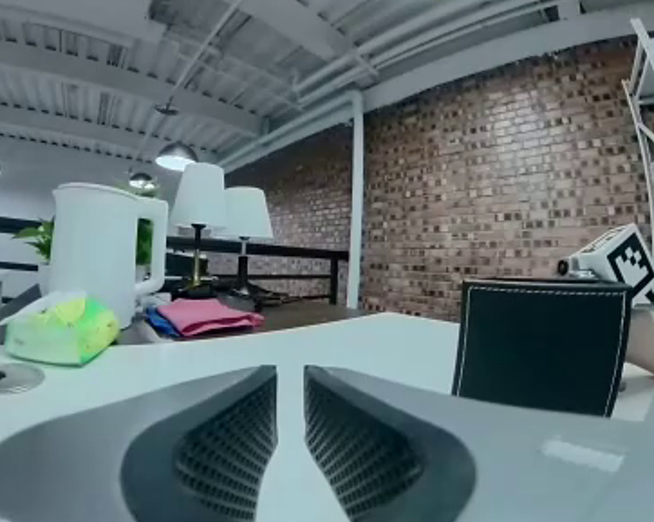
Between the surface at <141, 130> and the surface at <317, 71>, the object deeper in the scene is the surface at <141, 130>.
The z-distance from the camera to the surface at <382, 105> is 2.41 m.
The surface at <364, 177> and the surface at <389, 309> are 1.26 m apart.
